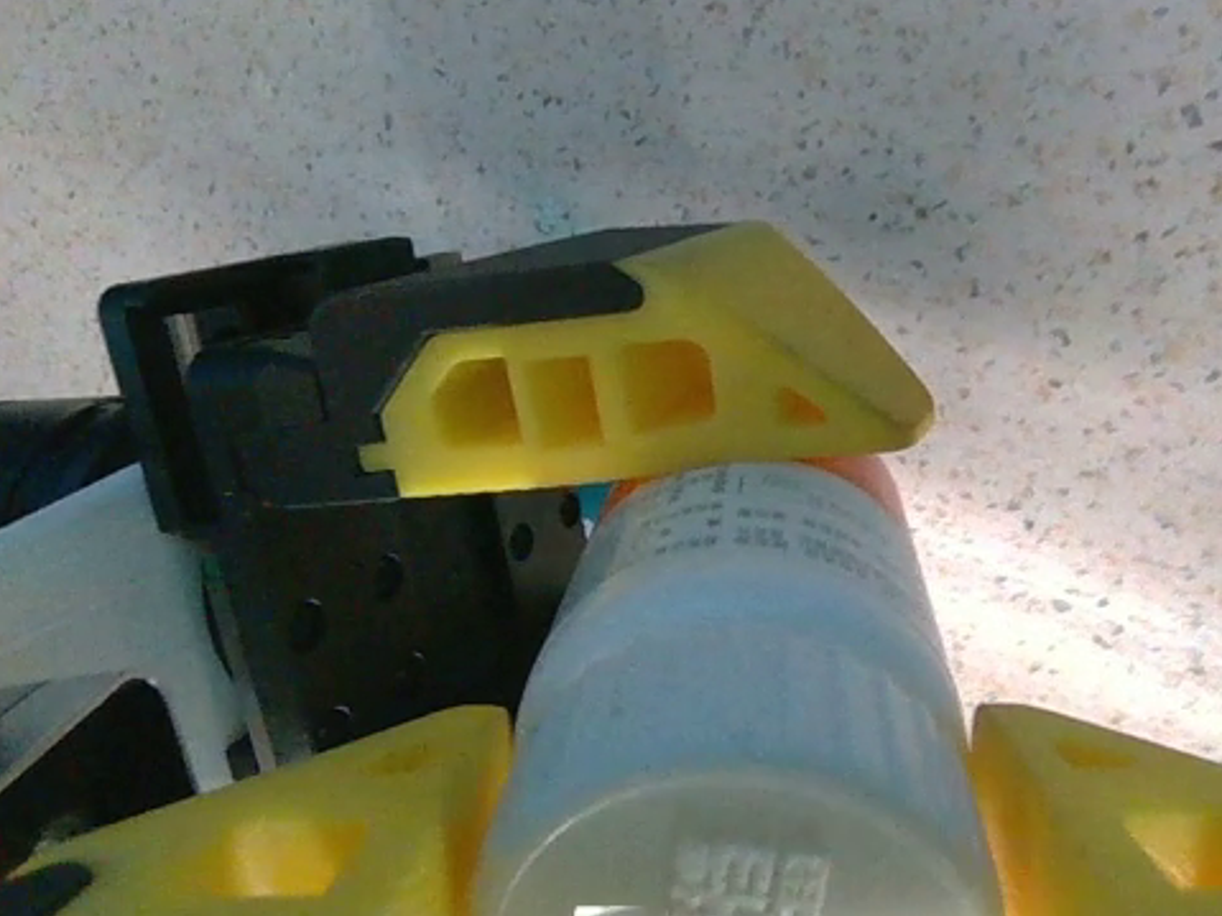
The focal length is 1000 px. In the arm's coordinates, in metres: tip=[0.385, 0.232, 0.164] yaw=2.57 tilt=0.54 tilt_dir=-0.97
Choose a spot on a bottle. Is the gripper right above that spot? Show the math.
Bottle: at (736, 807)
Going straight down, the gripper lands at: (740, 756)
Gap right in the image ≈ 0.010 m
Gap up in the image ≈ 0.011 m, ignoring height (the point only appears below the landing spot because of the viewpoint)
Image right, in the arm's axes = (cos(yaw), sin(yaw)) = (cos(2.57), sin(2.57)) = (-0.841, 0.541)
Image up, in the arm's axes = (-sin(yaw), cos(yaw)) = (-0.541, -0.841)
Move = gap right * image right + gap up * image up = 0.010 * (-0.841, 0.541) + 0.011 * (-0.541, -0.841) = (-0.014, -0.004) m
Goal = tip + move = (0.385, 0.232) + (-0.014, -0.004) = (0.371, 0.228) m
Length of the move = sqrt((-0.014)^2 + (-0.004)^2) = 0.015 m
Lined up (within 0.02 m)? 0.015 < 0.02, so yes
